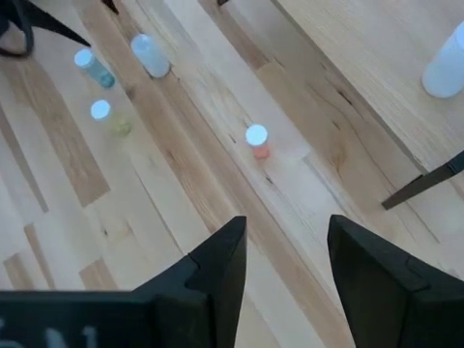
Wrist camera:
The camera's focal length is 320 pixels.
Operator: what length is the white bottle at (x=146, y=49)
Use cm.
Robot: 6.4cm
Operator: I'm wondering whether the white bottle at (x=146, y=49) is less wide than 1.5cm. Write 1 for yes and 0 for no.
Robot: 0
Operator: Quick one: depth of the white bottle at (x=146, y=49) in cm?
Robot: 42.1cm
